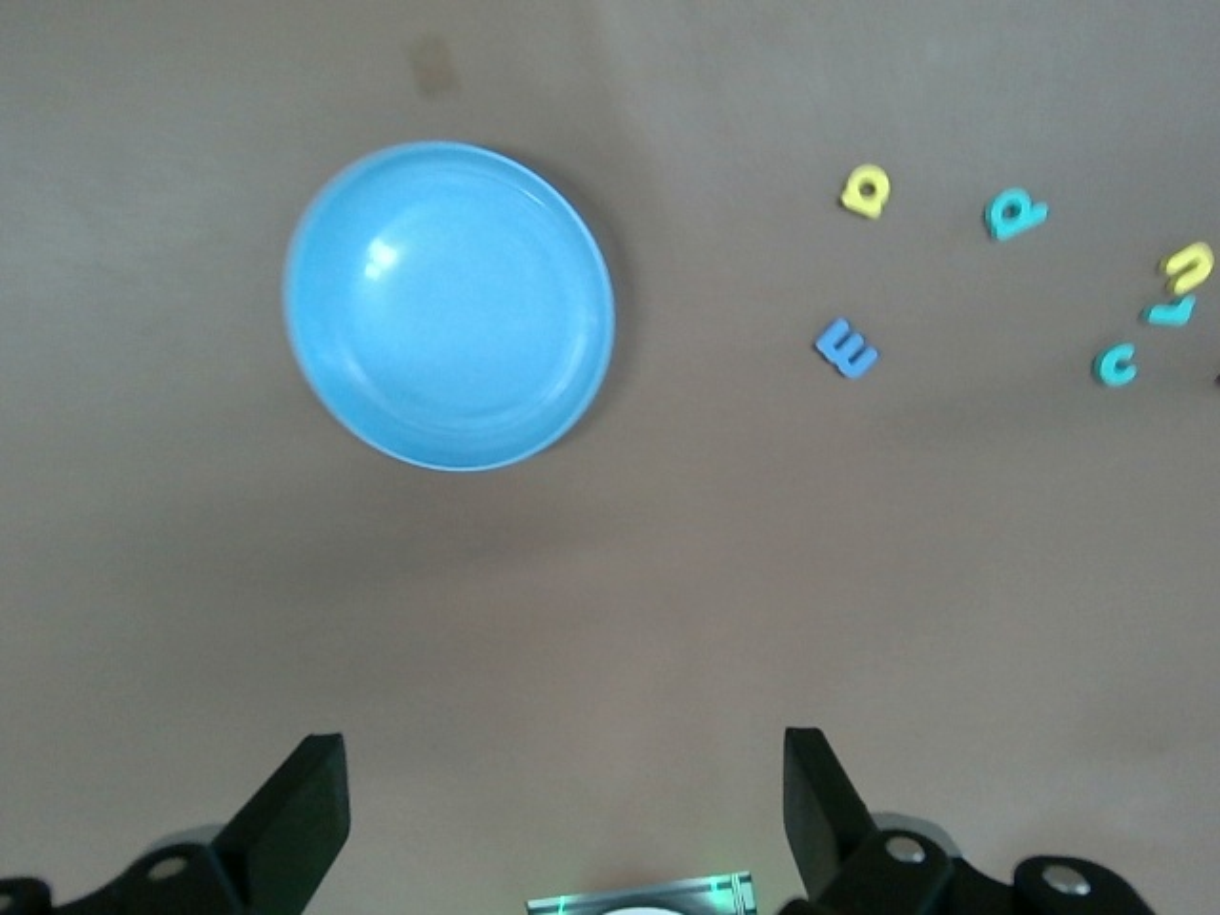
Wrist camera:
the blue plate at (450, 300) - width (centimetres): 19.9
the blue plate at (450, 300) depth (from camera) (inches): 18.3
